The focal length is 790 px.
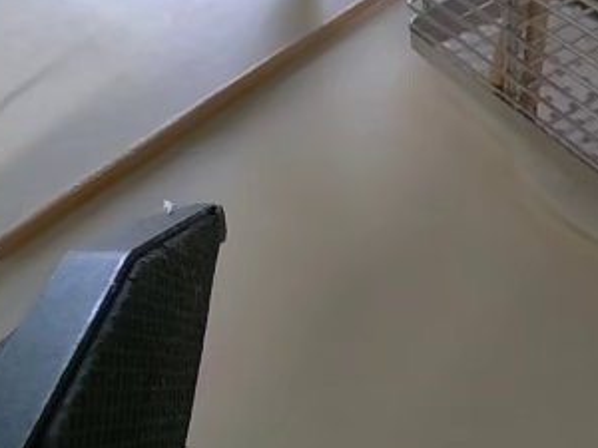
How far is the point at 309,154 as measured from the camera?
32.5cm

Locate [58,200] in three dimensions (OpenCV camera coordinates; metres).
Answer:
(-0.094, -0.010, 0.319)

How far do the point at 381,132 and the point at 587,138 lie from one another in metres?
0.084

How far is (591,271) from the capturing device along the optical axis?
26.1 cm

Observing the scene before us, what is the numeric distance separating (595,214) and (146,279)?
233 mm

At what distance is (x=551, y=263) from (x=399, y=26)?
15.6 centimetres

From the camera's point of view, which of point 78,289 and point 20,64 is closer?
point 78,289

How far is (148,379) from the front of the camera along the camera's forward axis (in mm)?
78

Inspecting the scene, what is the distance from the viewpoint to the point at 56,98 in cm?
37.7

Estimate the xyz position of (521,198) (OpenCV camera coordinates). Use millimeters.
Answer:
(84, -10, 289)

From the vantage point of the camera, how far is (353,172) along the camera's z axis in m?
0.314

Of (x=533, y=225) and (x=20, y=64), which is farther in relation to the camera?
(x=20, y=64)

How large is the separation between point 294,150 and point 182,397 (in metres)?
0.246

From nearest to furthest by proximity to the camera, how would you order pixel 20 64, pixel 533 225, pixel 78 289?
pixel 78 289
pixel 533 225
pixel 20 64

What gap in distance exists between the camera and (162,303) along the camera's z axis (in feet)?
0.271

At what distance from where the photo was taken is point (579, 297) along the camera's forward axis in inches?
10.06

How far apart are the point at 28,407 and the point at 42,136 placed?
1.032 feet

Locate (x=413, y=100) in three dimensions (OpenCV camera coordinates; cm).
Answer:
(5.0, -5.4, 33.6)

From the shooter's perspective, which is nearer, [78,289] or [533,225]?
[78,289]

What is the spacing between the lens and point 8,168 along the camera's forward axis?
1.147 ft

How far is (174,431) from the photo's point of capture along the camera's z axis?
0.085m

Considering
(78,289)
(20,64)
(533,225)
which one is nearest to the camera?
(78,289)
